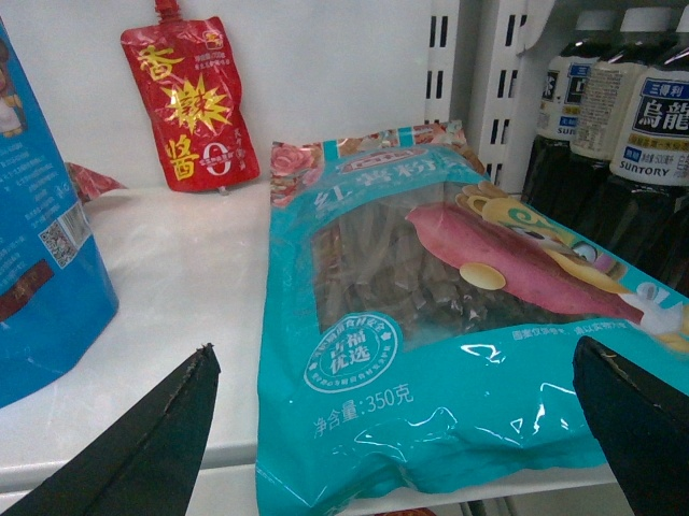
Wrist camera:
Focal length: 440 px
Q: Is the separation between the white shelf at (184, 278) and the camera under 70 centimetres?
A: yes
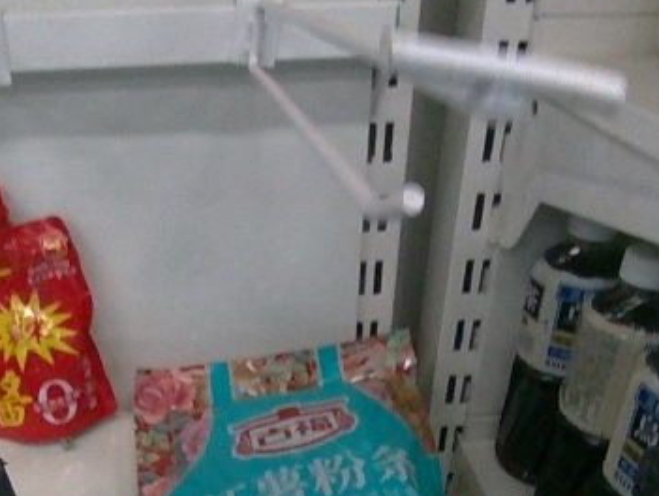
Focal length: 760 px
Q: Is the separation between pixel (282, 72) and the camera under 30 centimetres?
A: no
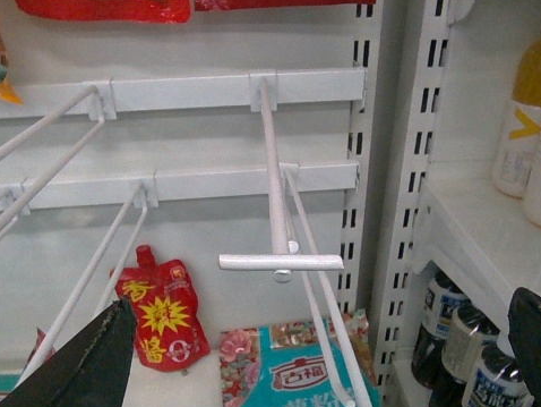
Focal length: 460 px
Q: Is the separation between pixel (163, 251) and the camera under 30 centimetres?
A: no
